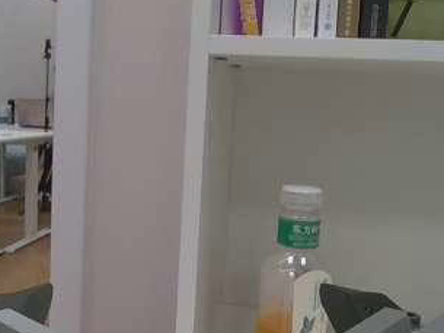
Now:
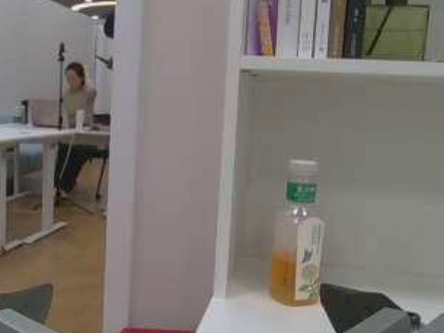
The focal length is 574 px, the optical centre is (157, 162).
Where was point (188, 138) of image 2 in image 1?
[153, 149]
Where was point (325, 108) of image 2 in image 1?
[331, 110]
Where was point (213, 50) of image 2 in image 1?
[184, 34]
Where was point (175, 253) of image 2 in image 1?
[137, 297]
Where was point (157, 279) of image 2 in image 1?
[115, 329]
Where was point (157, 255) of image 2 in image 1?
[115, 298]
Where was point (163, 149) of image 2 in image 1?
[121, 162]
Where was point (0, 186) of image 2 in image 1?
out of view
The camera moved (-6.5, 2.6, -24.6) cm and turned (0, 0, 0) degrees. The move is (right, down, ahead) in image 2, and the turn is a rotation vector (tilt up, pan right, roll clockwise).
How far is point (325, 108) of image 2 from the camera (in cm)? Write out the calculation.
Same point in image 1: (331, 110)
Lens distortion: small
With the camera's turn undone = (331, 110) rotated by (0, 0, 0) degrees = (331, 110)
Shift in x = 331 - 325 = 6 px, too small to triangulate
Estimated depth ≈ 99.1 cm
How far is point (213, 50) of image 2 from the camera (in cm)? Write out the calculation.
Same point in image 1: (184, 34)
Lens distortion: small
With the camera's turn undone = (184, 34) rotated by (0, 0, 0) degrees = (184, 34)
Shift in x = 184 - 213 = -29 px
Pixels from centre = 184 - 157 = 27 px
Depth = (focal length * move right - pixels from centre * move ahead) / shift = (574 * (-6.5) - 27 * (-24.6)) / (-29) = (-3731 - (-664.2)) / (-29) = -3066.8 / (-29) = 105.8 cm
